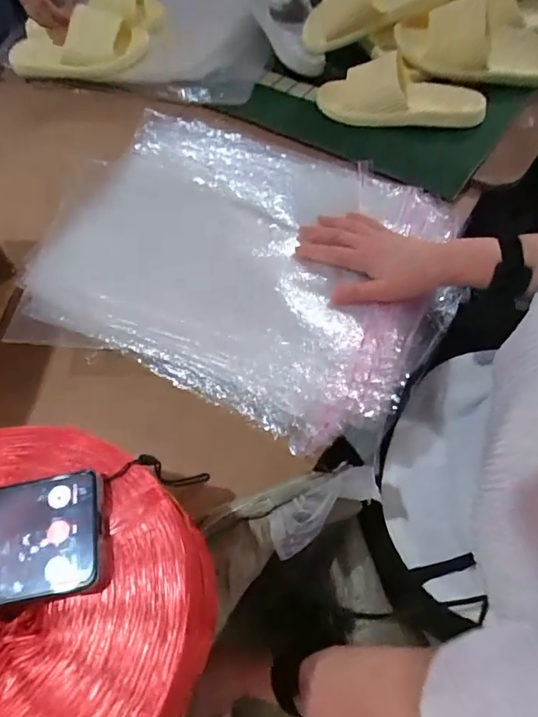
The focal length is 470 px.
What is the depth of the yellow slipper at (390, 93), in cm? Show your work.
Opposite edges: (315, 98), (486, 100)
True size across the line of sight: about 26.1 cm
Size in the image = sqrt((486 - 315)^2 + (100 - 98)^2) = 171 px
Distance from the camera = focal length * true size / size in the image = 470 * 26.1 / 171 = 71.7 cm
